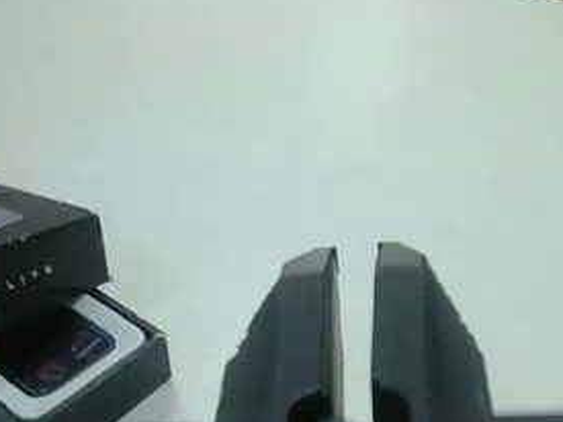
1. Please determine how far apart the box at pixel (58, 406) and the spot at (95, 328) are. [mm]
~30 millimetres
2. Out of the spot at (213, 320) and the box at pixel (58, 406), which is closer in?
The box at pixel (58, 406) is nearer the lens.
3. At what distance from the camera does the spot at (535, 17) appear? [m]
Maybe 0.567 metres.
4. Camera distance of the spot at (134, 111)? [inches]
It's about 14.3 inches away.
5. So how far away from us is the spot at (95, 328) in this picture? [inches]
It's roughly 7.6 inches from the lens.
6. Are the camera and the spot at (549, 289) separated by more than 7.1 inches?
yes
